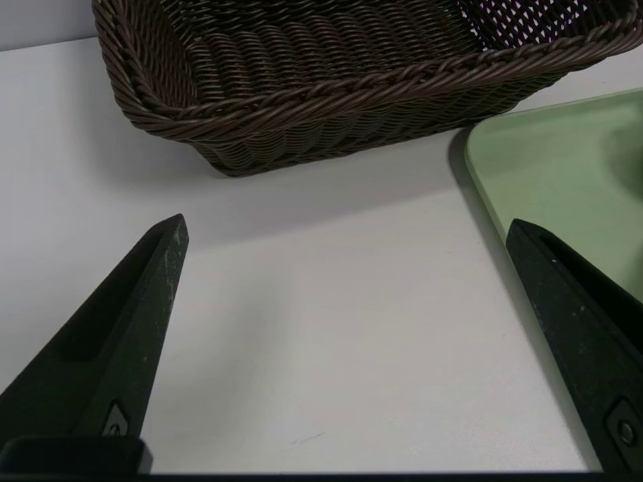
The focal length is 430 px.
Query: Give me the depth of point 0,188. Report lengths in millimeters. No need to be exact.
Result: 291 mm
Query: How far is point 502,414 from where the picture was taken? Report lengths in millimeters. No need to be exact.
Result: 240 mm
Query: Quick one: depth of point 380,130? Report lengths in millimeters. No need to be exact.
Result: 286 mm
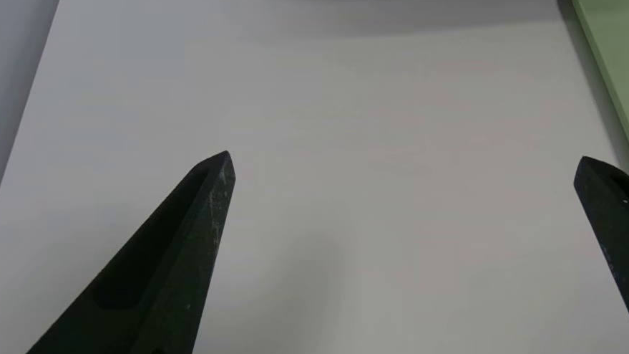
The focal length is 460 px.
Query: Give me the depth of point 416,115. Report lengths in millimeters. No need to be exact.
Result: 319 mm
Query: How far is point 66,125 from where the picture was taken? Report lengths in millimeters. No need to be exact.
Result: 347 mm
Query: Quick one: depth of point 239,67? Report lengths in millimeters. No need to be exact.
Result: 357 mm
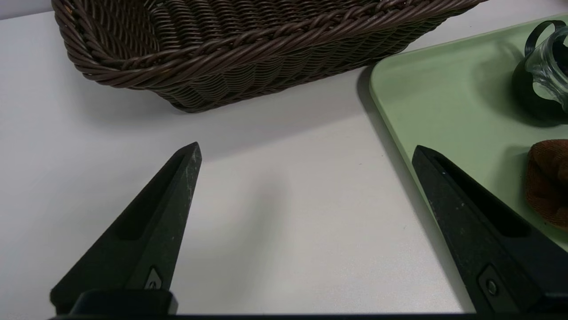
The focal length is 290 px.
Query: Give me the depth of point 16,130. Report lengths in millimeters. No need to be exact.
Result: 247 mm
Query: How far is point 351,298 from where the picture was taken? Report lengths in millimeters. No need to be exact.
Result: 202 mm
Query: Quick one: depth of point 235,43? Report lengths in millimeters. No need to be exact.
Result: 160 mm
